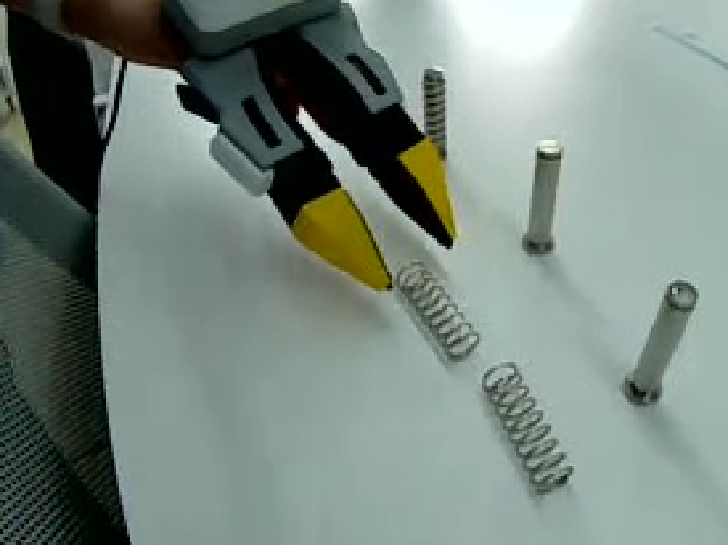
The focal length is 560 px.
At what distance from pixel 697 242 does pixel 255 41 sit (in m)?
0.25

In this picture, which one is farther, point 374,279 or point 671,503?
point 374,279

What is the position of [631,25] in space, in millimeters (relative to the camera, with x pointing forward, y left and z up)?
(543, -287, 291)

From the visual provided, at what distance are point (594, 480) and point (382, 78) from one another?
0.643 feet

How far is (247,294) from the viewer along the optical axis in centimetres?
27.6

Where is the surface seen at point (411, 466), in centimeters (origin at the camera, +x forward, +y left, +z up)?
(19.8, -1.6, -7.2)

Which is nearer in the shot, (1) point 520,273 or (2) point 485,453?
(2) point 485,453

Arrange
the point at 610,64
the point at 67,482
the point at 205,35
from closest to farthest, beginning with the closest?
the point at 205,35
the point at 67,482
the point at 610,64

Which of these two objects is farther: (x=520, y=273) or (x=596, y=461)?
(x=520, y=273)

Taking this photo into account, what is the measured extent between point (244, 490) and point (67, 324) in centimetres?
18.7

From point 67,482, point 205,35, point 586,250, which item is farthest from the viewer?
point 586,250

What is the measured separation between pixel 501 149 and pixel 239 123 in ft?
0.61

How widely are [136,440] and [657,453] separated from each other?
8.43 inches

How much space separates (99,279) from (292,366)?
0.473ft

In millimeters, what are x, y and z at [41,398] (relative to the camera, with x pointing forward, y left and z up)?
(256, 173, -59)

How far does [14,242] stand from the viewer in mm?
311

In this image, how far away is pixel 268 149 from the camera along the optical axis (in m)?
0.23

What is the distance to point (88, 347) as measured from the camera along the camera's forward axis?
318 millimetres

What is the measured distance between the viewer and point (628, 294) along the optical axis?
0.813ft

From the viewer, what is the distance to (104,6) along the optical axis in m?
0.24

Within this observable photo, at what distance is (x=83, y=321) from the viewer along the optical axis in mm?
327

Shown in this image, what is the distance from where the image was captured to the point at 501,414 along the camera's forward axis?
0.21m

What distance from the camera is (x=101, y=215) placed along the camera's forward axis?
1.148 ft
